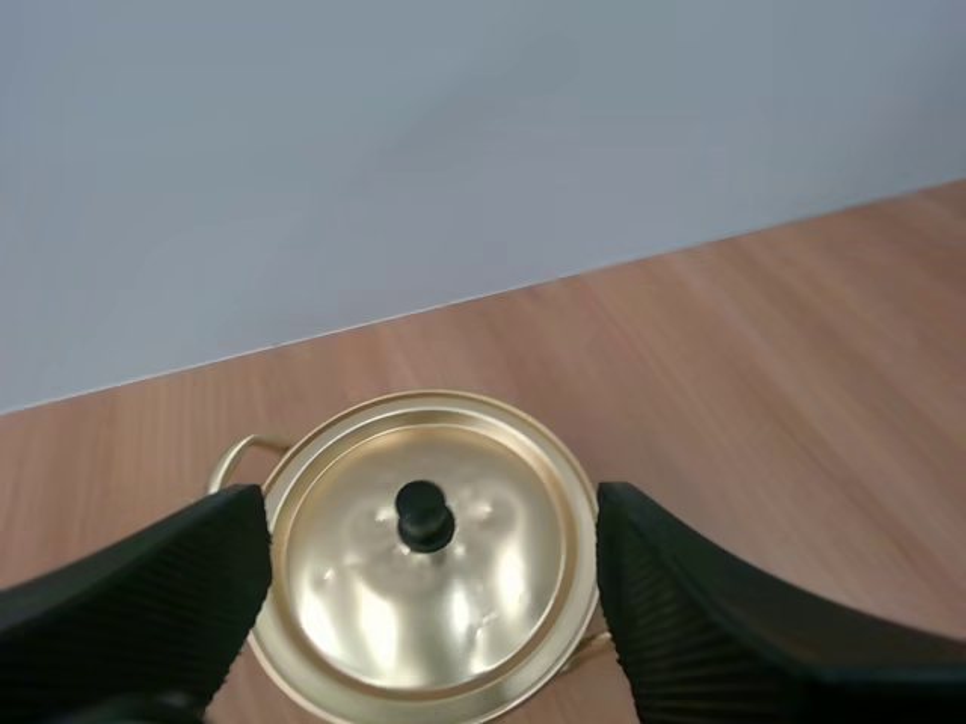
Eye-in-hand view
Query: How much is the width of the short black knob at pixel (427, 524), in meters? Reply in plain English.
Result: The breadth of the short black knob at pixel (427, 524) is about 0.023 m.
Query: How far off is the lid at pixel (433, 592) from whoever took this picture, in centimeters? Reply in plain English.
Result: The lid at pixel (433, 592) sits 26.2 cm from the camera.
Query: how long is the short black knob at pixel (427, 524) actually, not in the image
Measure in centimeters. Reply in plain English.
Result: From one end to the other, the short black knob at pixel (427, 524) is roughly 3.4 cm.
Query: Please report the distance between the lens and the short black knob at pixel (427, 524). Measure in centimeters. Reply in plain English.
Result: The distance from the camera to the short black knob at pixel (427, 524) is 26.1 cm.
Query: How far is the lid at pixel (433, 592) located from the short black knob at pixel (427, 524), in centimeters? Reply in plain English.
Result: The distance of the lid at pixel (433, 592) from the short black knob at pixel (427, 524) is about 3.1 cm.
